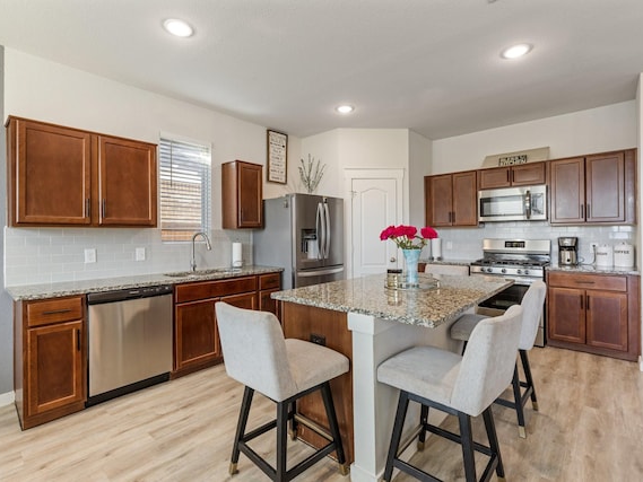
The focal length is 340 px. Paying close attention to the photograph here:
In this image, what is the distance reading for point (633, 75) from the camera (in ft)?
10.4

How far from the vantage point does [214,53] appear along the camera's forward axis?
8.67 feet

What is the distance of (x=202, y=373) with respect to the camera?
316cm

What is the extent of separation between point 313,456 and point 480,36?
2919 mm

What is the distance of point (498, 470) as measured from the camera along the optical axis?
1669mm

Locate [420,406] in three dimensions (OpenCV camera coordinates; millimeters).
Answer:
(604, 1012, 2070)

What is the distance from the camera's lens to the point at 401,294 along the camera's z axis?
2.09 meters

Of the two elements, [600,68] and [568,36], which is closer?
[568,36]

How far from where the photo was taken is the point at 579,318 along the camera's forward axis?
3.61m

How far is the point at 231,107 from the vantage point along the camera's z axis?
3.78m

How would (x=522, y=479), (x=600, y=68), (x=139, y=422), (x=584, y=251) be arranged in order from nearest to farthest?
(x=522, y=479) < (x=139, y=422) < (x=600, y=68) < (x=584, y=251)

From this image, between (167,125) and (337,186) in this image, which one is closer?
(167,125)

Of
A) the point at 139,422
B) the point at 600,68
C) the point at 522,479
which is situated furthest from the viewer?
the point at 600,68

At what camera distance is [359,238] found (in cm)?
460

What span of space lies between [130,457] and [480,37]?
361 cm

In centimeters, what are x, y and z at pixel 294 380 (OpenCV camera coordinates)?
(-12, 63, 152)

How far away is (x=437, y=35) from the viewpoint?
2.46 m

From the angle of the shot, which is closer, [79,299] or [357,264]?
[79,299]

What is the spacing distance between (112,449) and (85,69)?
2.99 m

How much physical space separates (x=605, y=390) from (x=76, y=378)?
13.3ft

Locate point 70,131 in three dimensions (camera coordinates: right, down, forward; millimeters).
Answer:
(-1926, -840, 2555)

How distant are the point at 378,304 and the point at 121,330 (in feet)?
6.79

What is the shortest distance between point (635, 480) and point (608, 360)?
207 centimetres
